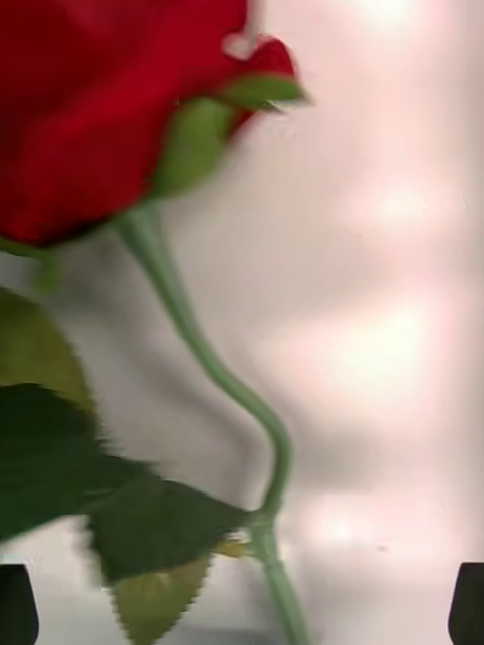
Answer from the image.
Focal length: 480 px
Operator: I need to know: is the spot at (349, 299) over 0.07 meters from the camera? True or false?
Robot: true
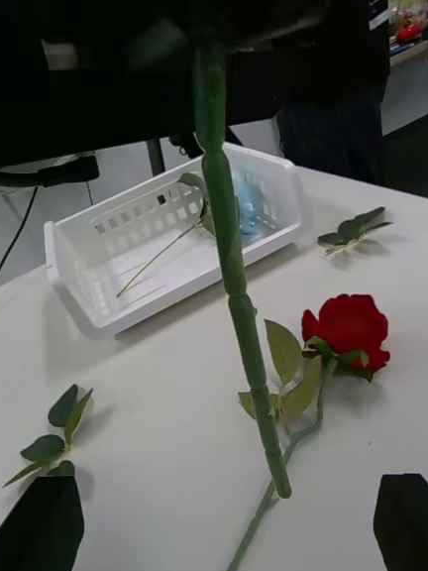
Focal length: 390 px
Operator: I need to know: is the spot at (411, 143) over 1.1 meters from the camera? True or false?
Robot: true
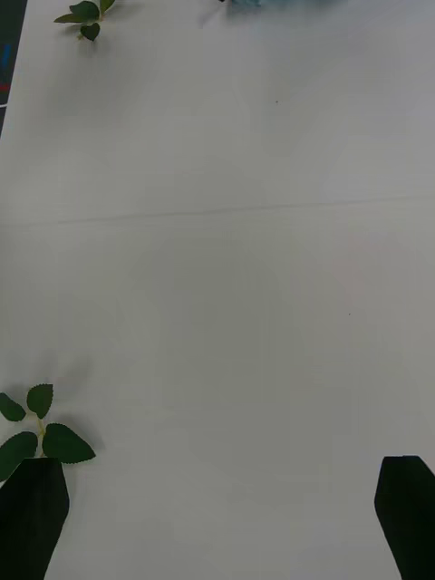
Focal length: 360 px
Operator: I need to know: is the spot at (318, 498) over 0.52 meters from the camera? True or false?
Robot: false
